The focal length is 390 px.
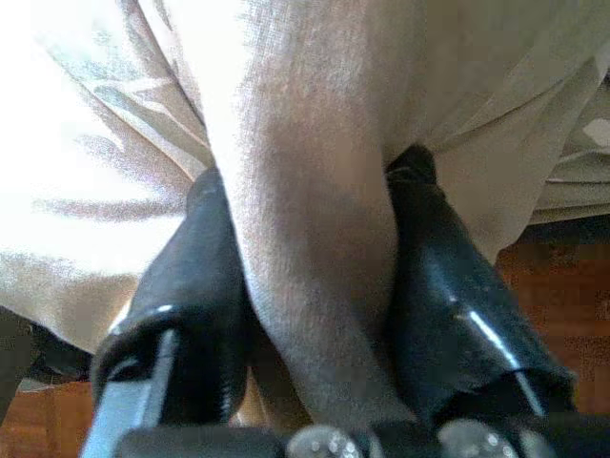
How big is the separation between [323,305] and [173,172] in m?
0.06

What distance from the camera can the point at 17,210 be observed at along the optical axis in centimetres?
9.4

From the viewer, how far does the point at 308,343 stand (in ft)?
0.18

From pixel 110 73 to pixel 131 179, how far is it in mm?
23

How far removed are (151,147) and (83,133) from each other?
16 millimetres

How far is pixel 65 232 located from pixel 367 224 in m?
0.08

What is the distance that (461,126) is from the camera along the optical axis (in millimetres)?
89

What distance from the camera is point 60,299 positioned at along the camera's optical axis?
0.10m

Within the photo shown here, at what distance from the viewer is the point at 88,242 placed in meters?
0.09

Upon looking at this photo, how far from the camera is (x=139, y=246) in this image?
0.306ft

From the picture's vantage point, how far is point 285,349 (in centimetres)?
5.6

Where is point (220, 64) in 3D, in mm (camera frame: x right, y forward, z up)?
(-12, 55, 23)

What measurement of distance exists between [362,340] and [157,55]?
0.07 meters

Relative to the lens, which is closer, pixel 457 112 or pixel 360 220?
pixel 360 220

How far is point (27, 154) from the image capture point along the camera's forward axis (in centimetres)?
9.3

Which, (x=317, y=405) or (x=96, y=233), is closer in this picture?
(x=317, y=405)

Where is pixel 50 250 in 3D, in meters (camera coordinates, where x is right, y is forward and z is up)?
(-0.062, 0.094, -0.007)

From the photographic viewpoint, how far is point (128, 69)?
8.1 centimetres

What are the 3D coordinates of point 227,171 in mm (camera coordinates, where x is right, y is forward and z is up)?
(-11, 55, 7)
